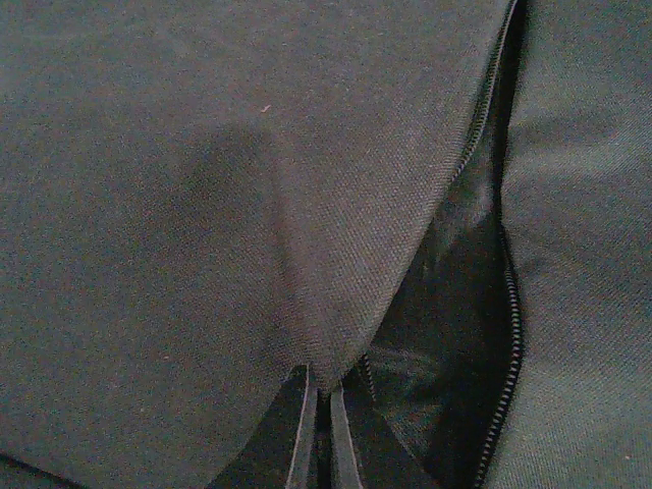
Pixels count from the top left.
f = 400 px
<question>How far does the surface at (387, 430) lie from the point of view of this shot? Measure in cm.</question>
<answer>6.5 centimetres or so.</answer>
<question>Find which of the surface at (542, 106) and the surface at (58, 241) lies farther from the camera.</question>
<answer>My answer is the surface at (58, 241).</answer>
<question>For this photo, is the surface at (261, 468) or the surface at (126, 267) closer to the camera?</question>
<answer>It's the surface at (261, 468).</answer>
<question>Next, the distance between the surface at (58, 241) and the surface at (214, 95). Measure in cm.</question>
<answer>Roughly 9.3 centimetres in a straight line.</answer>
